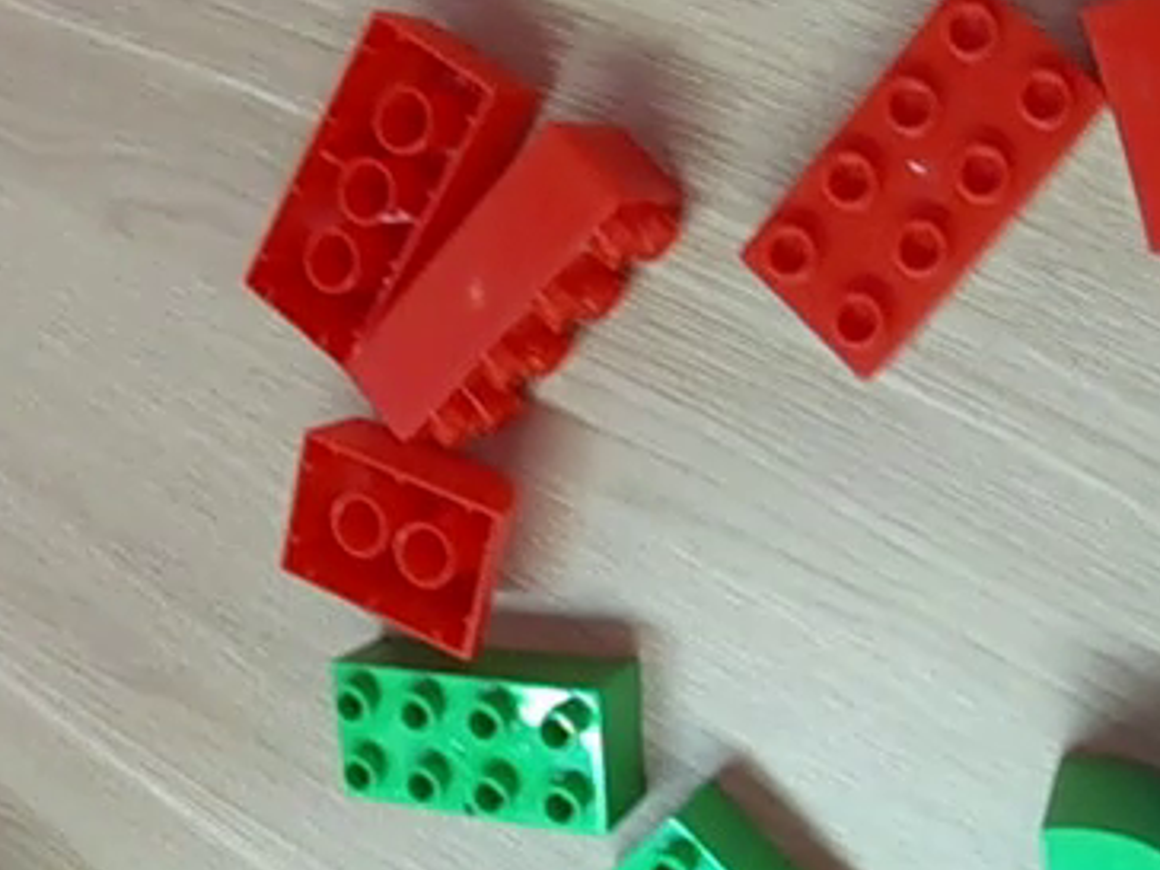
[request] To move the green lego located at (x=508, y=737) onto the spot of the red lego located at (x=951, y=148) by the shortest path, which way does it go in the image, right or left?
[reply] right
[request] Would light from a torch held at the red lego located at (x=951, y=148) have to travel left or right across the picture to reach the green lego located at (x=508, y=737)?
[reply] left
